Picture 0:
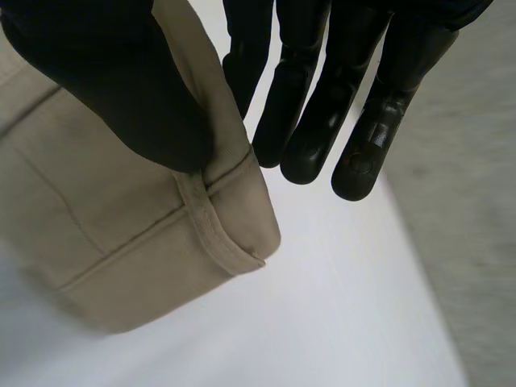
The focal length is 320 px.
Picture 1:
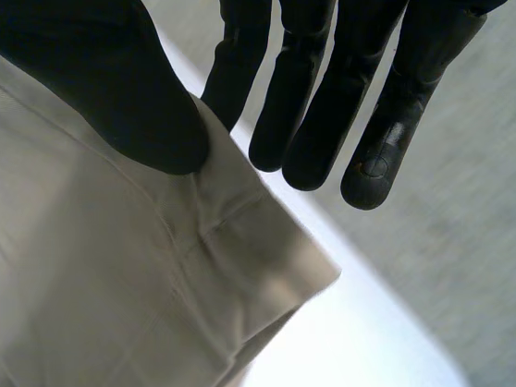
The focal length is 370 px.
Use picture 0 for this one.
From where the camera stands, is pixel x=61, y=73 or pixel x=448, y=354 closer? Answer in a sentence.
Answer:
Looking at pixel x=61, y=73 and pixel x=448, y=354, what sits nearer the lens is pixel x=61, y=73.
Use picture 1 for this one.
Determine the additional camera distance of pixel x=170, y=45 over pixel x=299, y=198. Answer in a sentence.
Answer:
Pixel x=170, y=45 sits deeper in the scene than pixel x=299, y=198, by 127mm.
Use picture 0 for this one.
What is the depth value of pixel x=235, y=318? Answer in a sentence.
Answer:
The depth at pixel x=235, y=318 is 290mm.
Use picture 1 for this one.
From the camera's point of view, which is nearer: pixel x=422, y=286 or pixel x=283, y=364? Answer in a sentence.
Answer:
The nearer to the camera, of pixel x=422, y=286 and pixel x=283, y=364, is pixel x=283, y=364.
